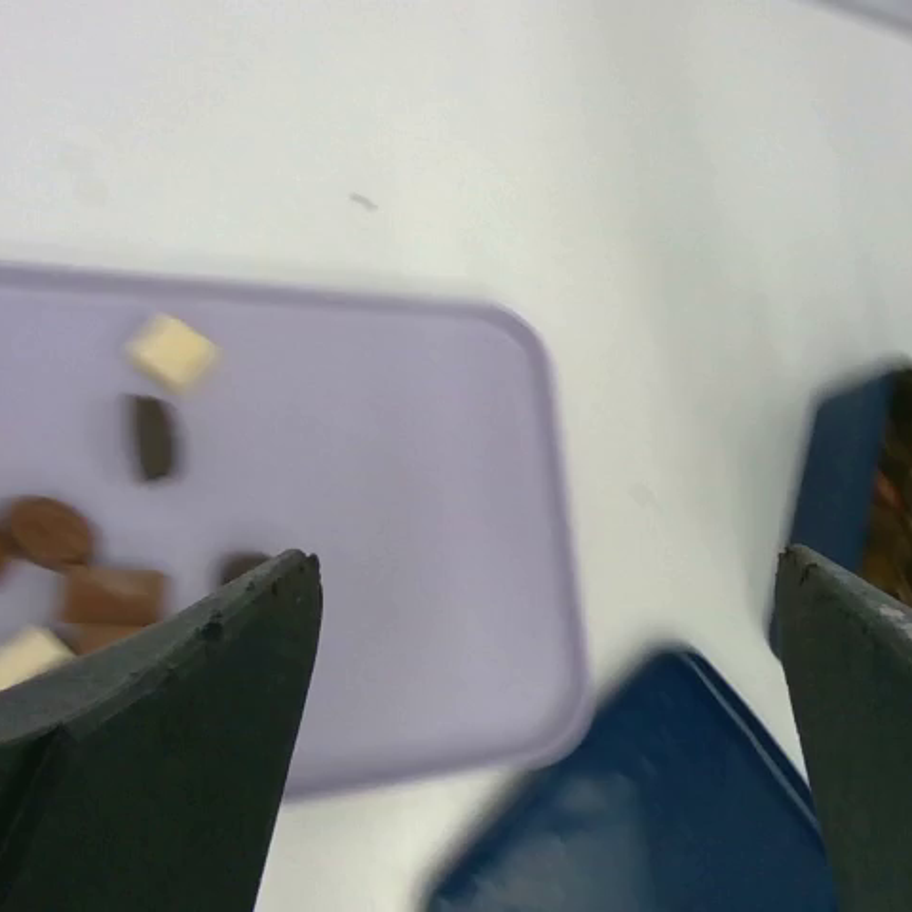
Does the lavender tray @ <367, 417> lie to the left of the claw here?
=> yes
Would going 410 mm forward leave the gripper's fingertips short of the lavender tray @ <367, 417>?
=> no
